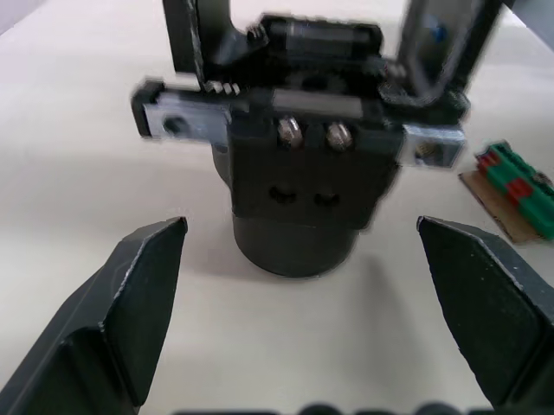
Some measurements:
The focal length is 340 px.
| the point at (140,232) depth from viewpoint (mm) | 82 |
| far object the point at (507,178) vs the point at (533,312) | point at (507,178) |
| the point at (88,342) depth value (mm) | 56 |
| Euclidean the point at (533,312)–the point at (140,232) (mm) | 82 |
| the point at (505,316)–the point at (507,178) distance (mm) | 101 |
